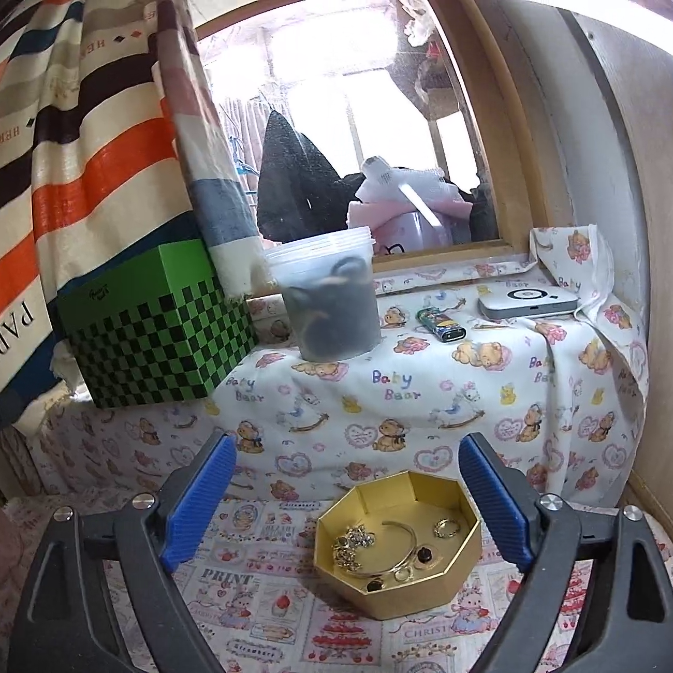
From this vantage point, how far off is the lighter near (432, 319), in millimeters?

~289 mm.

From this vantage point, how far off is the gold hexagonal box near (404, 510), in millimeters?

~263 mm.

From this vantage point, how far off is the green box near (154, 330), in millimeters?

~232 mm.

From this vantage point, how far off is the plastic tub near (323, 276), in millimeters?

~244 mm.

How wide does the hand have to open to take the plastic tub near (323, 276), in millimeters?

~76 mm.

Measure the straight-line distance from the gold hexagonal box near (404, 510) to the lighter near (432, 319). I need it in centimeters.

~18.1 cm.

